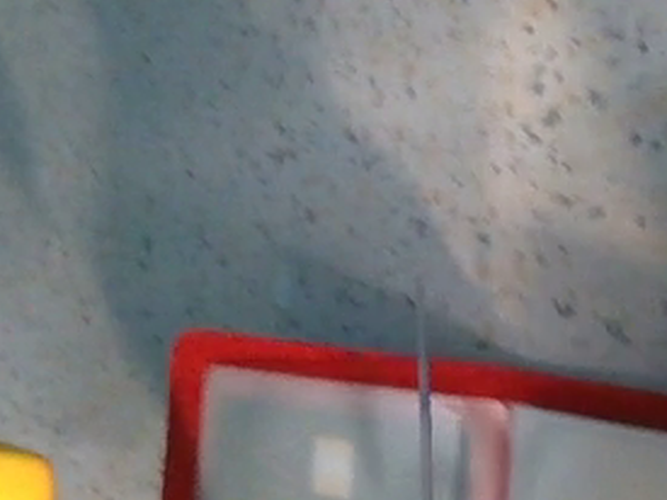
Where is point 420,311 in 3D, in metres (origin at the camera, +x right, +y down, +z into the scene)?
(0.018, 0.013, 0.195)

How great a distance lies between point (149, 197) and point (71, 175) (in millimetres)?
50

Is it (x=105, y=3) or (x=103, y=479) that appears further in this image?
(x=105, y=3)

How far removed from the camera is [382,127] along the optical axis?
0.209 m

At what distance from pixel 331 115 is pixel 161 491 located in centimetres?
11.6

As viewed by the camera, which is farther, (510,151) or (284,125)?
(284,125)

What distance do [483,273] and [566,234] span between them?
2.0 centimetres

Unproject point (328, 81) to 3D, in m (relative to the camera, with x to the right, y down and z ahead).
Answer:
(-0.001, -0.038, 0.225)

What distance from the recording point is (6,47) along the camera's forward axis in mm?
365

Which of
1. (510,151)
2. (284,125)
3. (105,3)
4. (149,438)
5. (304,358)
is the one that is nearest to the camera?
(510,151)

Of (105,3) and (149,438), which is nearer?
(149,438)

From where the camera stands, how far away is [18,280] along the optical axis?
0.343 metres

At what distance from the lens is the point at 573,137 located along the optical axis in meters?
0.171

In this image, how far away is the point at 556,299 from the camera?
0.170 m

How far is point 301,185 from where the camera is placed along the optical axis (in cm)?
22.8

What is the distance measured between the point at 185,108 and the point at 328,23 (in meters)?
0.060

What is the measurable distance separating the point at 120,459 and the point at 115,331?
0.038 m

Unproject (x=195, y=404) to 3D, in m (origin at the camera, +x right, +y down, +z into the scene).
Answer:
(-0.034, 0.038, 0.237)

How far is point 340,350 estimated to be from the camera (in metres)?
0.202

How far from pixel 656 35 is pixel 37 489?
0.620 feet

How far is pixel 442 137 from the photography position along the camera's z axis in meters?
0.195

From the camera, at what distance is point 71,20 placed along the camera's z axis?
12.84 inches

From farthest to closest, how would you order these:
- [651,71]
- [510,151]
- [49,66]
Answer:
[49,66]
[510,151]
[651,71]
